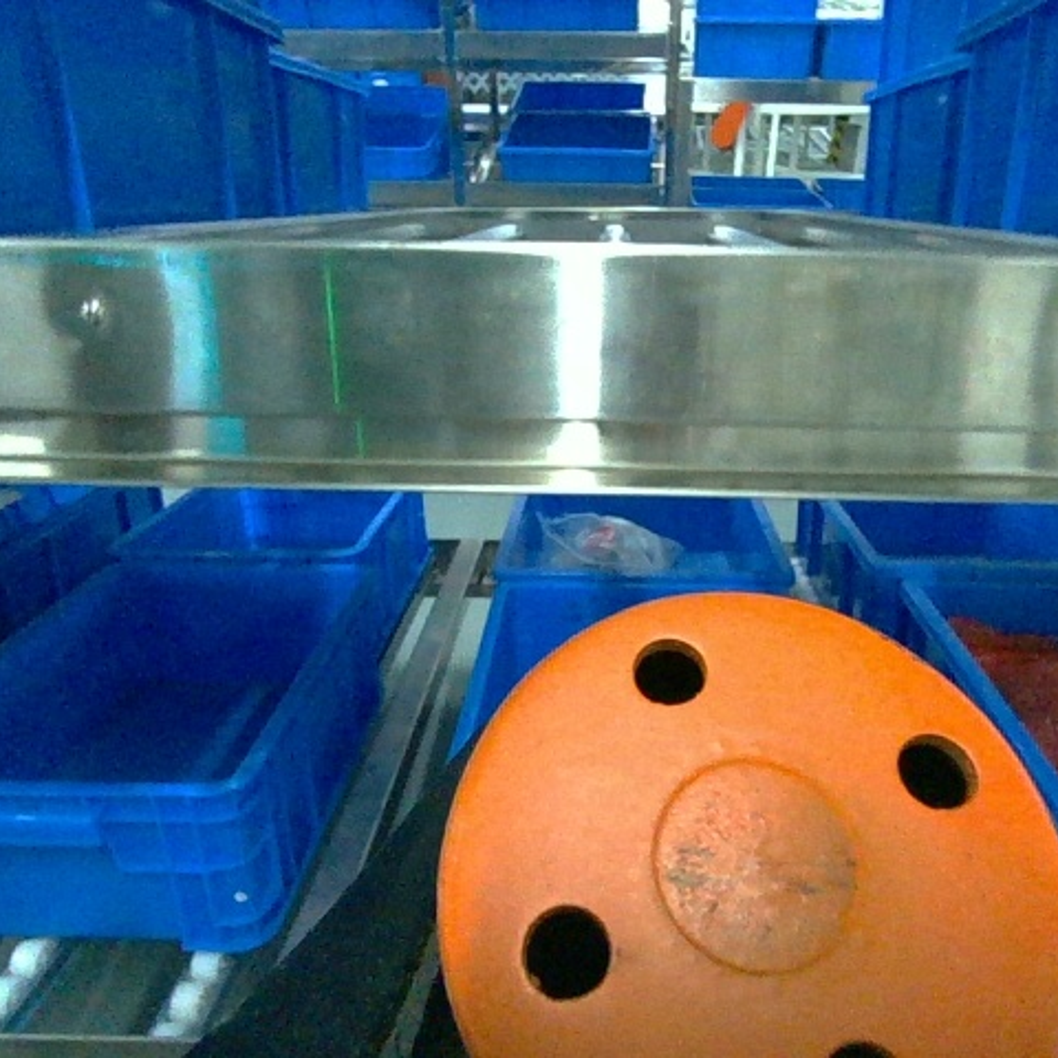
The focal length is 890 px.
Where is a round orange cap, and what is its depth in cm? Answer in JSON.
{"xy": [757, 847], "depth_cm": 6.4}
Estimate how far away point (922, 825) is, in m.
0.065
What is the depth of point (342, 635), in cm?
90.6
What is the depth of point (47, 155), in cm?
45.6
